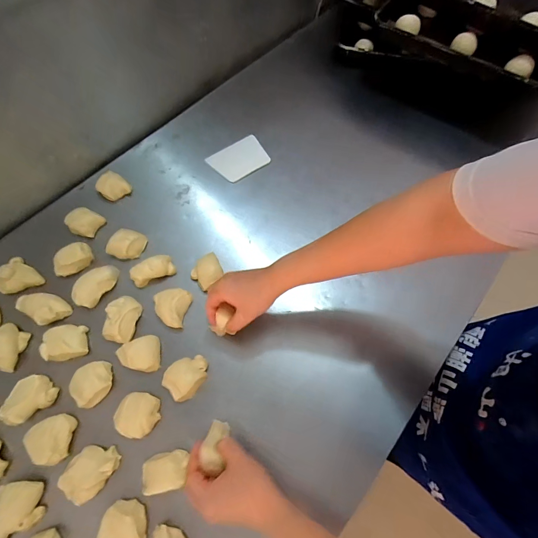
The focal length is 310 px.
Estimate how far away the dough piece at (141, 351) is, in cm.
51.0
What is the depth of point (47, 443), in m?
0.435
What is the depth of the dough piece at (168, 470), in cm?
44.0
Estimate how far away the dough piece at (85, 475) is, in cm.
44.5
